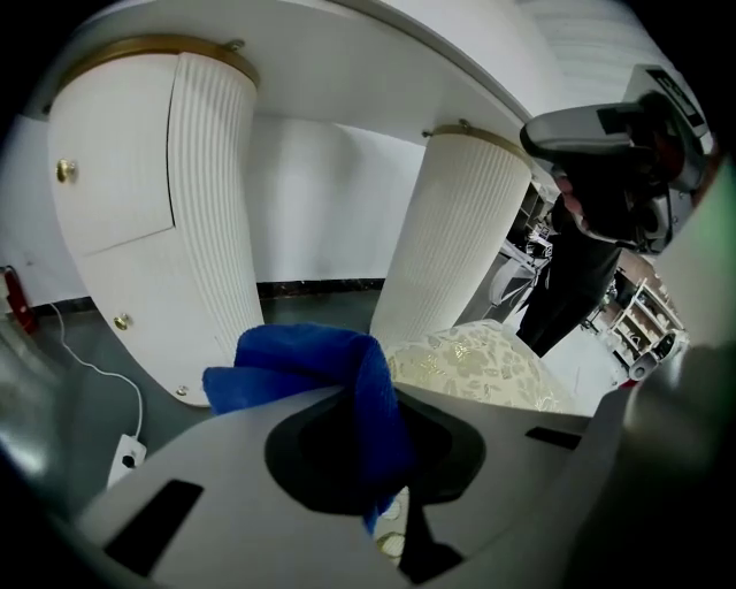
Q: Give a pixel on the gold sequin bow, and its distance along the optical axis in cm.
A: Gold sequin bow not found
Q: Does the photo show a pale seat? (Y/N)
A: Y
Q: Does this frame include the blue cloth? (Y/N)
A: Y
